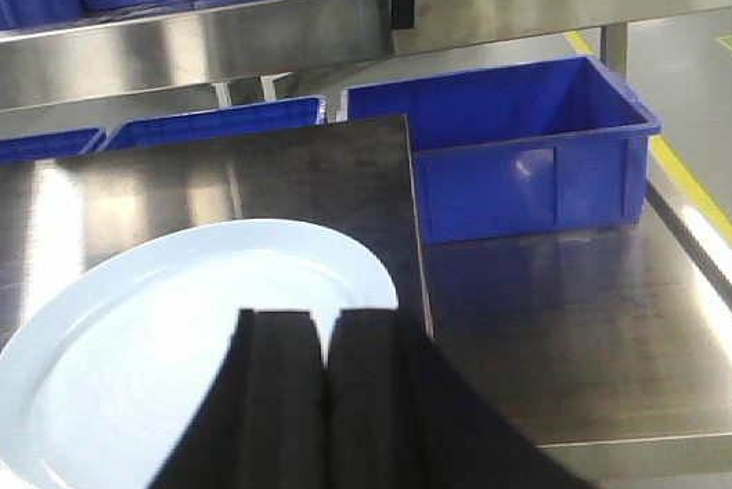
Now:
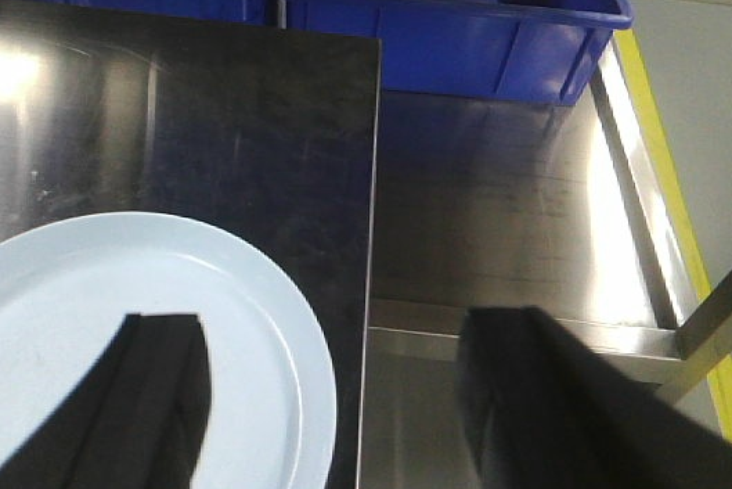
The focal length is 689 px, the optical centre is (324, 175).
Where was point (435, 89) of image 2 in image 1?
[498, 231]
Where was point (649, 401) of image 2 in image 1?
on the gripper
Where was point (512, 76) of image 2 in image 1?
[568, 203]
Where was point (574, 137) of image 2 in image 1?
[648, 247]
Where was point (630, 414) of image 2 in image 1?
on the gripper
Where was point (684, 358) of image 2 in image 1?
out of view
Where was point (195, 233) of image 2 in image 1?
[266, 227]
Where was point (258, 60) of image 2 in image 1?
[306, 142]
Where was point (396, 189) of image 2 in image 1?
[482, 323]
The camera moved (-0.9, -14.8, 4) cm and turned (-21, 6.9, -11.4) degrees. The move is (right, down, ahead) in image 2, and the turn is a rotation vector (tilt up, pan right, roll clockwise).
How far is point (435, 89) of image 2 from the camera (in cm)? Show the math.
In image 1: (498, 231)
Lens distortion: small
With the camera's turn undone = (498, 231) rotated by (21, -6.9, 11.4) degrees = (426, 2)
Parallax in y = 2 - 89 = -87 px
Pixels from centre = 2 - 175 = -173 px
Depth = (focal length * move down - pixels from centre * move ahead) / parallax = (689 * (-14.8) - (-173) * 4) / (-87) = (-10197.2 - (-692)) / (-87) = -9505.2 / (-87) = 109.3 cm
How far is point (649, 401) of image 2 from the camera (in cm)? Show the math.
In image 1: it moves with the camera, so can't triangulate
Depth by eye ≈ 8.4 cm
